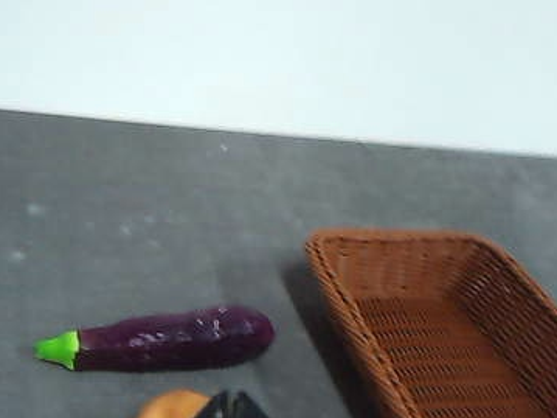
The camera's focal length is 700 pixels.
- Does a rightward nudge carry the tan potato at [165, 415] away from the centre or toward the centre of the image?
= toward the centre
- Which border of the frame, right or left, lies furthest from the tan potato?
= right
